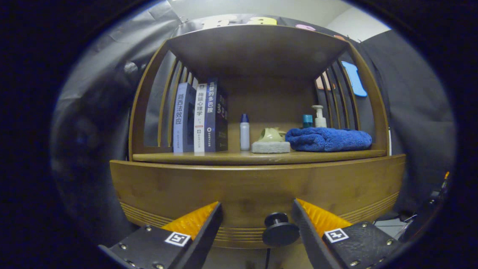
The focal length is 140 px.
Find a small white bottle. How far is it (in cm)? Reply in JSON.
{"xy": [245, 121], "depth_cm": 47.6}
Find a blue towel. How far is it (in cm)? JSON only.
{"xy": [310, 139], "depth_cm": 27.0}
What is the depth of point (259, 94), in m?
0.562
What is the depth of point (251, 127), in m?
0.561
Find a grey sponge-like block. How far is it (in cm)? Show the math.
Location: (273, 147)
Opposite edges: (251, 147), (290, 147)
Size in pixels = 290 - 251 = 39 px
Real size: about 7.7 cm
Distance = focal length * real size / size in pixels = 140 * 7.7 / 39 = 27.6 cm
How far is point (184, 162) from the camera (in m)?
0.168
